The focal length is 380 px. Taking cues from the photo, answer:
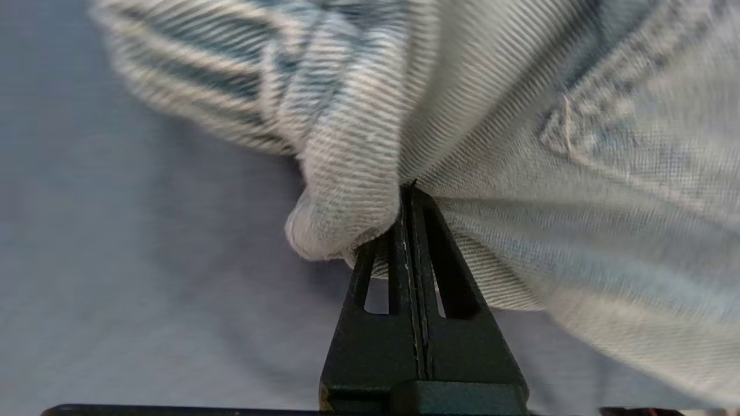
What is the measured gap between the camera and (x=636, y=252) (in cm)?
14.5

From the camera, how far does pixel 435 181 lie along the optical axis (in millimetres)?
129

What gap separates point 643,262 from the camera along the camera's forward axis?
0.146 m

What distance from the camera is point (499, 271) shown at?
0.150 meters

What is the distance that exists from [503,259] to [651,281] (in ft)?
0.193

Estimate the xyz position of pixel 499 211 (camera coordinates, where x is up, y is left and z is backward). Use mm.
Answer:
(0, -46, -136)

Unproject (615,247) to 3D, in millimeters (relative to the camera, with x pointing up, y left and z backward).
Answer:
(-14, -94, -144)

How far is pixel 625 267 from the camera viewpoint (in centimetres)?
14.6

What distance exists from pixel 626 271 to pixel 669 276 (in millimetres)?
17

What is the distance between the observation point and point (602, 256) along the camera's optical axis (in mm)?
144

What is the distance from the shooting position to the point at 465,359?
0.247ft

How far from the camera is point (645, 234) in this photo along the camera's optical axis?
0.140 meters

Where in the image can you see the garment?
(520, 144)
